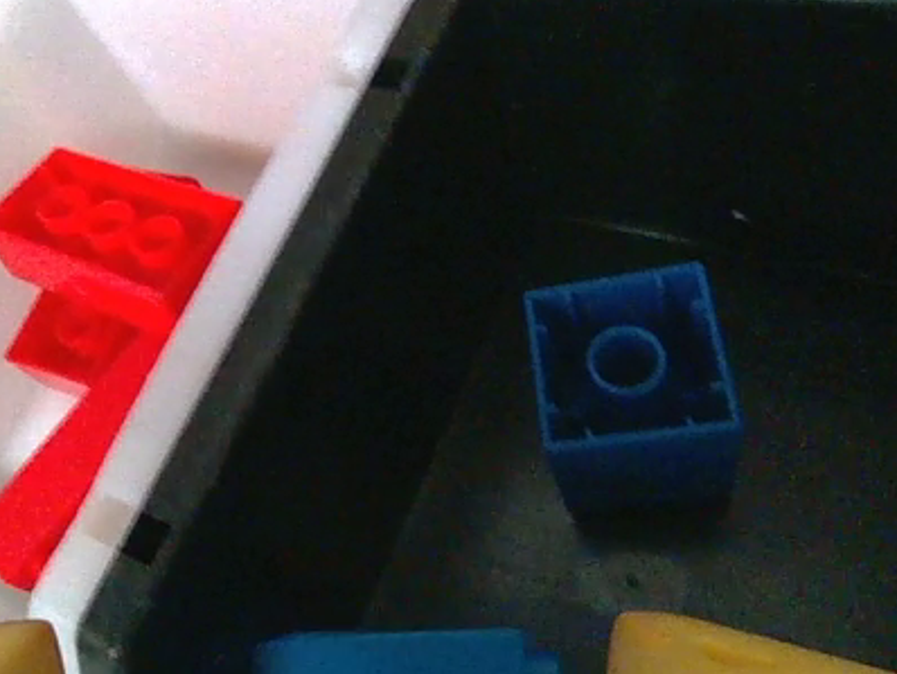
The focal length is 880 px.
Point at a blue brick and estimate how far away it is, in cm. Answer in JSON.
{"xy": [627, 350], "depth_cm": 15.7}
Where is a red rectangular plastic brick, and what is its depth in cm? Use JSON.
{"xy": [122, 237], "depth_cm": 20.9}
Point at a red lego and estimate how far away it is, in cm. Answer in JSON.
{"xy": [66, 343], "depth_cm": 23.0}
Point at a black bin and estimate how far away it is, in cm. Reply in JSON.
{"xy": [803, 125], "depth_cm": 14.9}
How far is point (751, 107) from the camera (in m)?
0.15
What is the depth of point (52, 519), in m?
0.20
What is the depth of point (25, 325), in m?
0.23
